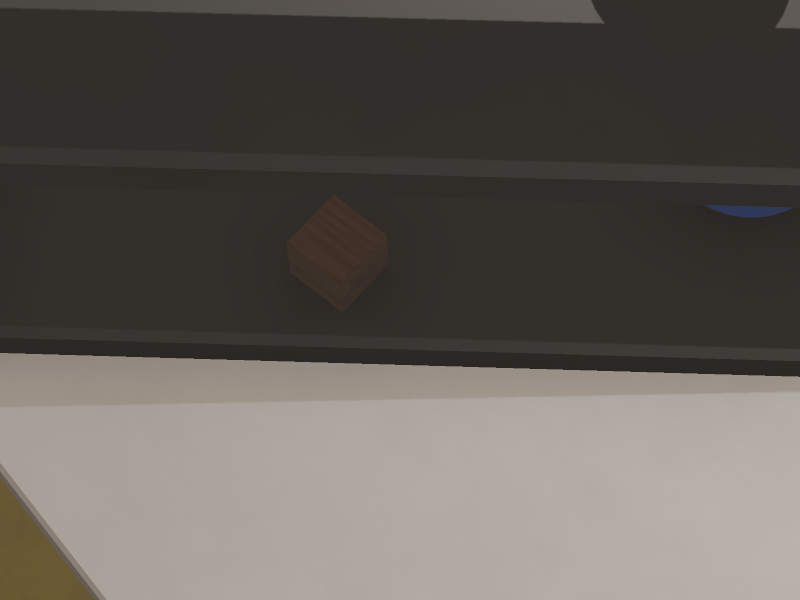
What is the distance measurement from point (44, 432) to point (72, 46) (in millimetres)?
186

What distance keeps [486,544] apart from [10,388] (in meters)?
0.21

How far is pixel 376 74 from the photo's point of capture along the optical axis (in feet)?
2.33

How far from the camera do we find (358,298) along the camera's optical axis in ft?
2.74

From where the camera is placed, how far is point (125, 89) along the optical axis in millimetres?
707

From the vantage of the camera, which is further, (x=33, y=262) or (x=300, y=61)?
(x=33, y=262)

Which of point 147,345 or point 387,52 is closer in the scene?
point 387,52

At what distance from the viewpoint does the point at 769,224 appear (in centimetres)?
84.9

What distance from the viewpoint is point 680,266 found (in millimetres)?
841

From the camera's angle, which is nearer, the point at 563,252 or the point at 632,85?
the point at 632,85

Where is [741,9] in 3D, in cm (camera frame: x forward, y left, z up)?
(71.9, -12.1, 10.3)

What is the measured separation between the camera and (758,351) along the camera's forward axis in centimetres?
82.4

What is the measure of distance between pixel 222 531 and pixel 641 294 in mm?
196

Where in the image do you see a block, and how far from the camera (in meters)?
(337, 253), 0.813 meters

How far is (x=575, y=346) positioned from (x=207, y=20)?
0.694 feet

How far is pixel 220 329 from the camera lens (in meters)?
0.83

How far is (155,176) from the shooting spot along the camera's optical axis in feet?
2.30

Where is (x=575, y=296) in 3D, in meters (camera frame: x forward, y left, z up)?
(0.836, -0.072, 0.001)
